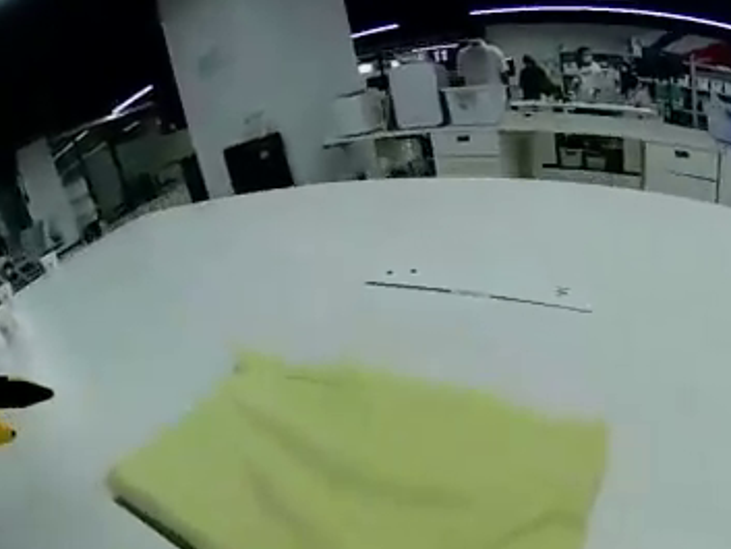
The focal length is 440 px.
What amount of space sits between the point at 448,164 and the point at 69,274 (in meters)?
1.940

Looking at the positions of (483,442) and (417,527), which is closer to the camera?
(417,527)

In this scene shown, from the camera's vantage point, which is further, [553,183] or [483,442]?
[553,183]

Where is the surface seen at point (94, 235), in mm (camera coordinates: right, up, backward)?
(-3891, 796, -5493)

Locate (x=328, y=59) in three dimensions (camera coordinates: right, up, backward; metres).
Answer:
(-0.283, 1.729, -3.152)

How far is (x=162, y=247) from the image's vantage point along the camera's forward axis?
1.112m

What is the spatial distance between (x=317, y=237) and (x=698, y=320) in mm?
652

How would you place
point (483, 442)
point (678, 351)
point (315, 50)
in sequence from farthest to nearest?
1. point (315, 50)
2. point (678, 351)
3. point (483, 442)

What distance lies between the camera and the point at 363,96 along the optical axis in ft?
8.401

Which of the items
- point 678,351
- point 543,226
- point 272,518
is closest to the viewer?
point 272,518

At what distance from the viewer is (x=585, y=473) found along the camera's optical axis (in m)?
0.244

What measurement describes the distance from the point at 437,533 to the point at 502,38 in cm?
667.8

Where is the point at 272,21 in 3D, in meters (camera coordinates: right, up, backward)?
(-0.642, 1.871, -2.731)

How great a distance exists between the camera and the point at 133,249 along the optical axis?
1.219 m

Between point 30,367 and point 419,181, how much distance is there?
39.06 inches

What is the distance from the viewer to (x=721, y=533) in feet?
0.561

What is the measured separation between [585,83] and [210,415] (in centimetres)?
620.4

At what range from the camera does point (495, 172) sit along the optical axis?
2281 mm

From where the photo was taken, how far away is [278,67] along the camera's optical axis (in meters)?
2.819

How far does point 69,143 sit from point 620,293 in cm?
682.3

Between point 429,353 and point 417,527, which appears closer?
point 417,527

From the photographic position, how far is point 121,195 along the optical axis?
5.731 m

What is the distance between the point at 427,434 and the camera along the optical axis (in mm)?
308
